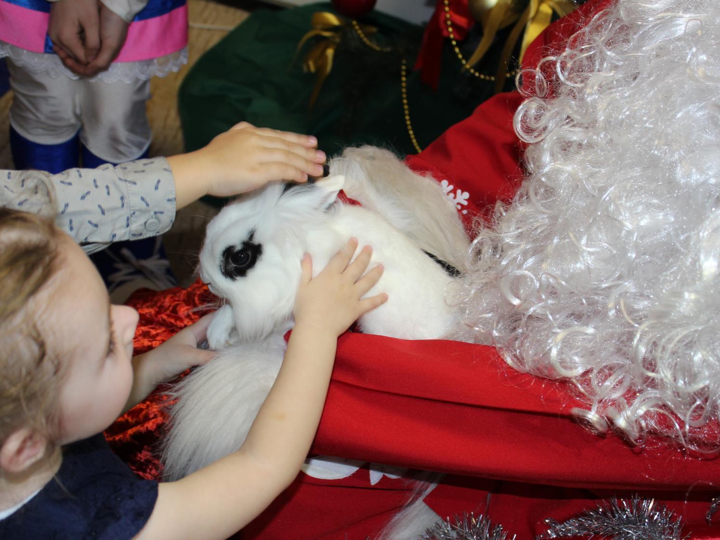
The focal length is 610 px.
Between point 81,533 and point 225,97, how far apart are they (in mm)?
1314

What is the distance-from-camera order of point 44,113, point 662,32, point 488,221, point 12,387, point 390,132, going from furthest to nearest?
point 390,132 > point 44,113 > point 488,221 > point 662,32 > point 12,387

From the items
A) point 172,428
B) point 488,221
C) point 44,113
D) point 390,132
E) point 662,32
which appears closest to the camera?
point 662,32

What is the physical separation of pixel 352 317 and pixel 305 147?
0.20 m

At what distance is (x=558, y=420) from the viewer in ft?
1.68

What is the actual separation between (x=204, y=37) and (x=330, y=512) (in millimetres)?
1671

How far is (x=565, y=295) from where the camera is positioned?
53 centimetres

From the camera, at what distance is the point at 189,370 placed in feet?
2.45

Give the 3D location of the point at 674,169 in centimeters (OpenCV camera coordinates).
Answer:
(26, -8, 49)

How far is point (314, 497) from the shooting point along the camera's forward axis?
653 millimetres

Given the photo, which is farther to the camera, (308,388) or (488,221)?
(488,221)

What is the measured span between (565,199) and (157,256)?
887mm

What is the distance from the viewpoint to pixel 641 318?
49 cm

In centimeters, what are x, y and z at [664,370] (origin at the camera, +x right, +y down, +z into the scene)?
(23, 8, 46)

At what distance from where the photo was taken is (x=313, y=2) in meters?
2.02

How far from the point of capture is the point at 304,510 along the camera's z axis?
0.65 metres

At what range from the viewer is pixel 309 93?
166 cm

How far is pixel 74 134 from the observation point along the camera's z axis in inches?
44.4

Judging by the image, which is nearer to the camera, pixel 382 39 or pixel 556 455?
pixel 556 455

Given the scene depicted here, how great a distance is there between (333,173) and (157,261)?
652mm

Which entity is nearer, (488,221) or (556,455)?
(556,455)

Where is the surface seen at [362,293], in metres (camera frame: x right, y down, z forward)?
(0.00, 0.02, 0.57)

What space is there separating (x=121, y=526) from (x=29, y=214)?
0.27m
